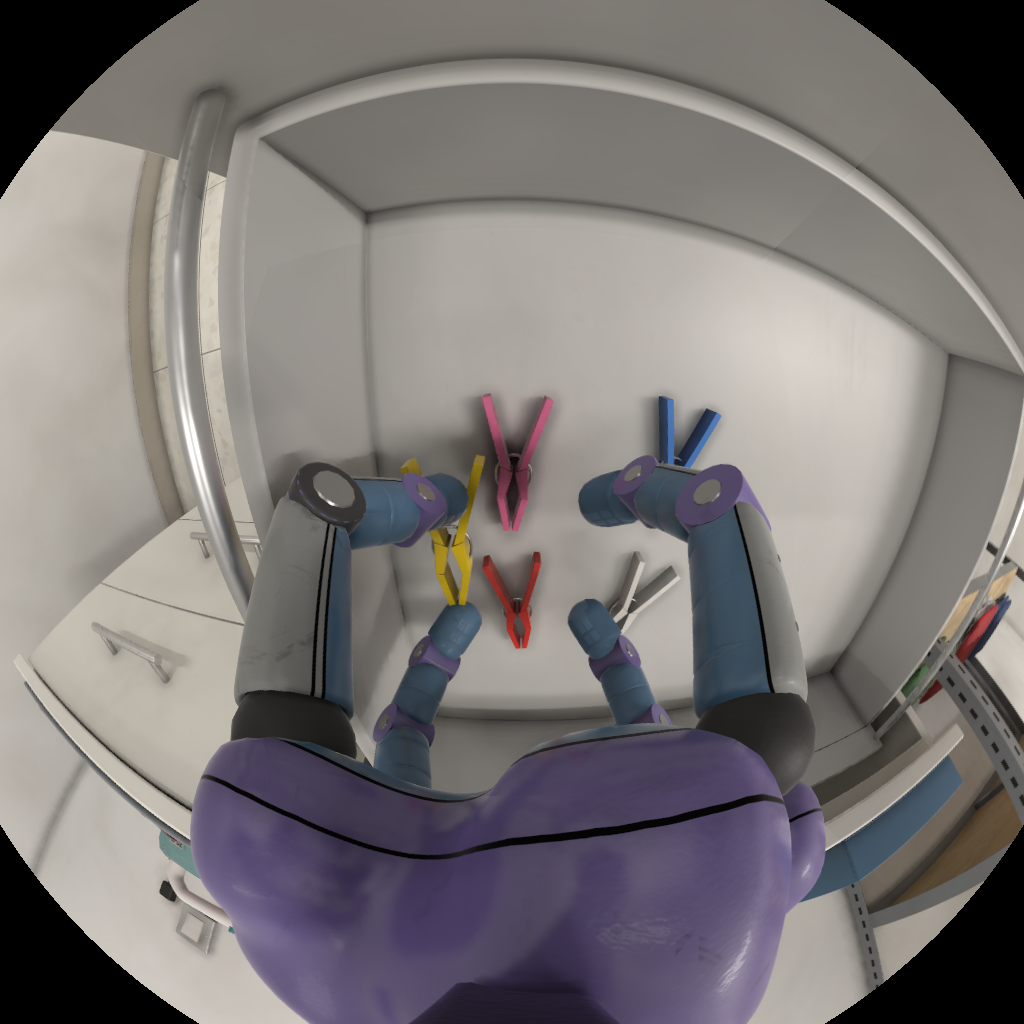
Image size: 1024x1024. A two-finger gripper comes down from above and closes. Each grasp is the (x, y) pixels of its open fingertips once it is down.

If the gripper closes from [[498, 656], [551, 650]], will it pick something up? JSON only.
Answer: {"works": false, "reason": "misses"}

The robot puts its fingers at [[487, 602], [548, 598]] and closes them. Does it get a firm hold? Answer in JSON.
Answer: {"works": true}

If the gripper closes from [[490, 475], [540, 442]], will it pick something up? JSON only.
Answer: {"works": false, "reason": "finger_hits_object"}

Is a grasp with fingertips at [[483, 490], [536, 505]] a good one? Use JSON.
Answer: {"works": true}

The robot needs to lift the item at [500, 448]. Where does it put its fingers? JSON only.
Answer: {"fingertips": [[476, 460], [550, 462]]}

